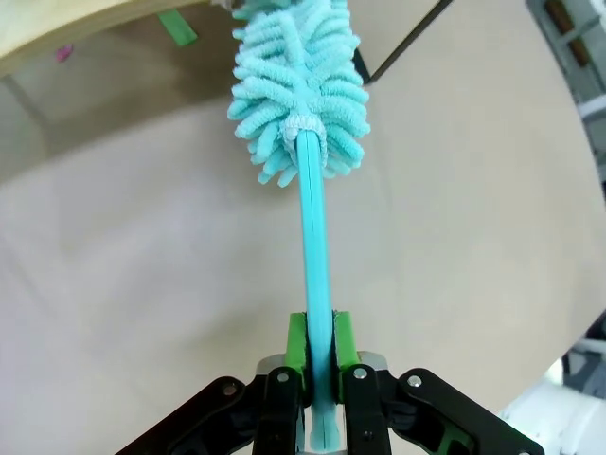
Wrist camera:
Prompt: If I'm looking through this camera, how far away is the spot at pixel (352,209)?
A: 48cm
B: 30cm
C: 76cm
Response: B

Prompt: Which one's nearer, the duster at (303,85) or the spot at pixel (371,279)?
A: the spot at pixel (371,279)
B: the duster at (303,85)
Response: B

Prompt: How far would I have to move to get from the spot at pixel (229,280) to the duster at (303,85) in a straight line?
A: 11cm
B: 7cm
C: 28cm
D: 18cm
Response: D

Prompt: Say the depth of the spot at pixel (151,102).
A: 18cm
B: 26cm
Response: B

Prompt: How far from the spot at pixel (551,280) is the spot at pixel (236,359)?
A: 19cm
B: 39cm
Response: B

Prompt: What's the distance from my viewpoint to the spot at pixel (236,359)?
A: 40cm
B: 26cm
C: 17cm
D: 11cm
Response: B

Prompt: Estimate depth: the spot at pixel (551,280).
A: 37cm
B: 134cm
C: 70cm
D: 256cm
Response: A

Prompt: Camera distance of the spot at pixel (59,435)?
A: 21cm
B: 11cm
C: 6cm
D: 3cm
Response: A

